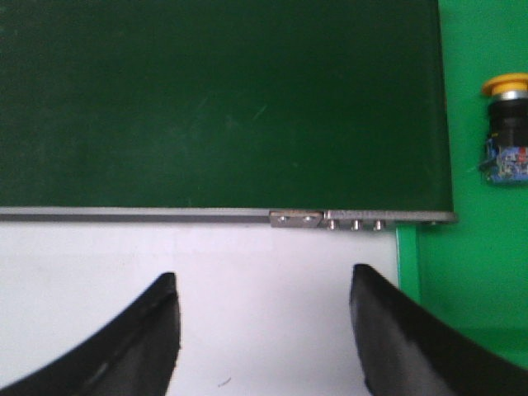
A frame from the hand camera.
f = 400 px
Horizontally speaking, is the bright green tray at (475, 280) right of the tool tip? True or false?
true
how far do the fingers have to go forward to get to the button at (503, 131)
The button at (503, 131) is 17.9 centimetres ahead.
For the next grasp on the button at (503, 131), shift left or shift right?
Right for the button at (503, 131).
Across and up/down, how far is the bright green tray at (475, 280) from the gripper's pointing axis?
Move the gripper 14.0 centimetres right and 8.2 centimetres down.
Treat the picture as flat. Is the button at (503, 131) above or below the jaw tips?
In the picture, the button at (503, 131) is above the jaw tips.
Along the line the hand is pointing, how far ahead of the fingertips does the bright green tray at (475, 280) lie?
Roughly 13.3 centimetres.
